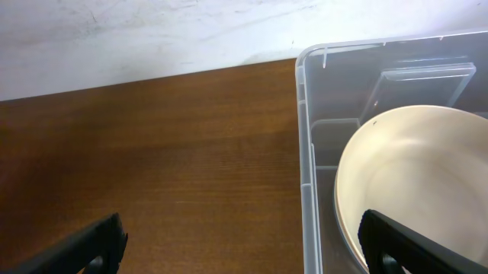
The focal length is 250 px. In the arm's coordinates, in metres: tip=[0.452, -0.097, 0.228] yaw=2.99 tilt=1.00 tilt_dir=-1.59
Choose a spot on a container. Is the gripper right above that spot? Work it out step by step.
Container: at (363, 78)
Going straight down, the gripper lands at: (281, 263)
Error right in the image ~ 0.112 m
Error up in the image ~ 0.184 m
Image right, in the arm's axes = (cos(yaw), sin(yaw)) = (cos(2.99), sin(2.99)) = (-0.989, 0.151)
Image up, in the arm's axes = (-sin(yaw), cos(yaw)) = (-0.151, -0.989)
Move = error right * image right + error up * image up = 0.112 * (-0.989, 0.151) + 0.184 * (-0.151, -0.989) = (-0.139, -0.165) m
Goal = tip + move = (0.452, -0.097) + (-0.139, -0.165) = (0.313, -0.262) m
Length of the move = sqrt((-0.139)**2 + (-0.165)**2) = 0.216 m
Lined up (within 0.02 m)? 0.216 >= 0.02, so no
